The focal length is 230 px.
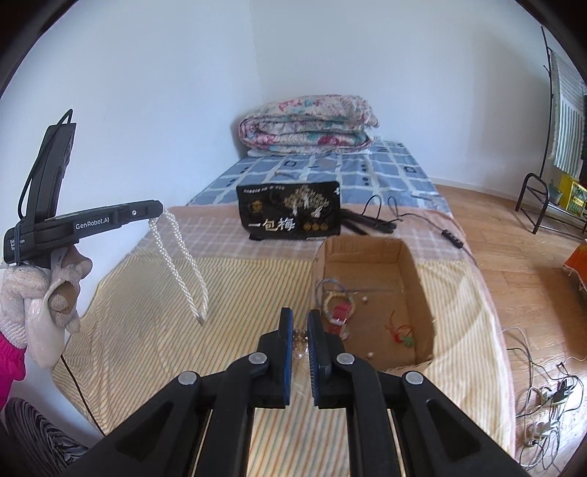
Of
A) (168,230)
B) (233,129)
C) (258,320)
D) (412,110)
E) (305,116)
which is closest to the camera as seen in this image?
(258,320)

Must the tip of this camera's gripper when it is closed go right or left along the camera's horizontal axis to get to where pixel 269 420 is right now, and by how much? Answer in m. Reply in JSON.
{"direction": "left", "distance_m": 0.037}

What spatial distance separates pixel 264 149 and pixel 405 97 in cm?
106.5

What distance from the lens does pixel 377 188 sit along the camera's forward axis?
774 millimetres

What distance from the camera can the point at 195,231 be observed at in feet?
2.06

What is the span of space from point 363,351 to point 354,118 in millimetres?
1050

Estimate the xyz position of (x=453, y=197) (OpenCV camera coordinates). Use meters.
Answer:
(1.151, -0.423, 1.313)

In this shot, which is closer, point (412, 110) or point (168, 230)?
point (168, 230)

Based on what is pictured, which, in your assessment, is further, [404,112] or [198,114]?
[404,112]

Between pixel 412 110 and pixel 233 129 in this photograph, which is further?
pixel 412 110

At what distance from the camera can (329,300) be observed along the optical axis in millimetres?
392

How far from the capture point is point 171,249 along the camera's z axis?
569mm

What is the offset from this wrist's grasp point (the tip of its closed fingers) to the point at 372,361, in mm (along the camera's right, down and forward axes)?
(112, 120, 165)

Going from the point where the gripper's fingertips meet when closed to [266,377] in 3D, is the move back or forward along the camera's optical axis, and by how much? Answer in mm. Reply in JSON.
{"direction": "back", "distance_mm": 59}

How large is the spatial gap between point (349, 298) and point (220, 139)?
3.421 ft

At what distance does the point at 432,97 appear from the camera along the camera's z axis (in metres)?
1.08

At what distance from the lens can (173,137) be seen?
0.70 meters

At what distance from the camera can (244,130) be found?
1.08 m

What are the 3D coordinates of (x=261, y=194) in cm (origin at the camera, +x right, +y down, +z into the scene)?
(-7.7, -13.8, 49.3)

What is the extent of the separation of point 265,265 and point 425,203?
0.57 m

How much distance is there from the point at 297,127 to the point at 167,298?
40.82 inches

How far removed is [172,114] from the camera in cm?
65.9

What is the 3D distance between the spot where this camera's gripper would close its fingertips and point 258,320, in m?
0.27

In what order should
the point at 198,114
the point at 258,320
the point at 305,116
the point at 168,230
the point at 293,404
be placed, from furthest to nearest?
the point at 305,116 > the point at 198,114 > the point at 168,230 > the point at 258,320 > the point at 293,404

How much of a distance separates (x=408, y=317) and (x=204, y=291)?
0.39 m

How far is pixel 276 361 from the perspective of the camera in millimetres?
76

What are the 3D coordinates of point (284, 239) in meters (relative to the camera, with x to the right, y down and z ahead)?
(-0.027, -0.041, 0.547)
